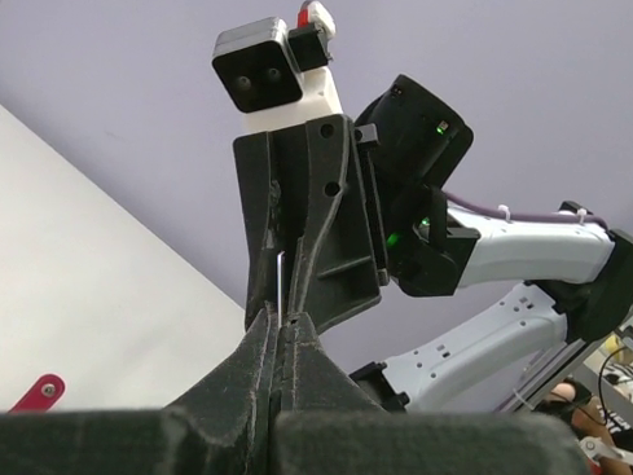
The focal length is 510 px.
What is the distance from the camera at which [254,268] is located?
234 mm

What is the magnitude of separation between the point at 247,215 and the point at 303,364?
0.167 metres

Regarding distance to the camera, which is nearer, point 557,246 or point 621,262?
point 557,246

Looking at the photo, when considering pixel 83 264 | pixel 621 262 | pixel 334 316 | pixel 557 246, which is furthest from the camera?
pixel 83 264

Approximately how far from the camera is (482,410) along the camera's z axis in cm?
83.0

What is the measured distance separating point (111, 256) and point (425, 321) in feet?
1.599

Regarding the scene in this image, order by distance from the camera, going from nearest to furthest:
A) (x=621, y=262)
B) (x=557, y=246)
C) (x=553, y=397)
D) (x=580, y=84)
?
(x=557, y=246), (x=621, y=262), (x=580, y=84), (x=553, y=397)

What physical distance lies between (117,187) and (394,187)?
62.4cm

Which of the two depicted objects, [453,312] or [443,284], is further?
[453,312]

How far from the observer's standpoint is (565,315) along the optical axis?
0.514m

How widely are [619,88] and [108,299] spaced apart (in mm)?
746

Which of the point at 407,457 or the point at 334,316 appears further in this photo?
the point at 334,316

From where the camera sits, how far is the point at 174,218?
837mm

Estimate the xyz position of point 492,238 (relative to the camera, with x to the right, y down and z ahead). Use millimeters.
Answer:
(144, 1, 417)

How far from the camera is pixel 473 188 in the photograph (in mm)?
779

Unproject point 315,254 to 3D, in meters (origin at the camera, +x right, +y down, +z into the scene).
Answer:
(-0.001, 0.008, 0.227)

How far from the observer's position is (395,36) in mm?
753

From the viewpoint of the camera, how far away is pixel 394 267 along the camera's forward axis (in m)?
0.373

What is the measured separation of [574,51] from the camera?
0.728m

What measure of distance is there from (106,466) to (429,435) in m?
0.020

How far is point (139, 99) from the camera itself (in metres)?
0.811

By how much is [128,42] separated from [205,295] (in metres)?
0.414

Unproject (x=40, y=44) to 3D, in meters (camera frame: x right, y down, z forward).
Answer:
(-0.442, -0.309, 0.815)
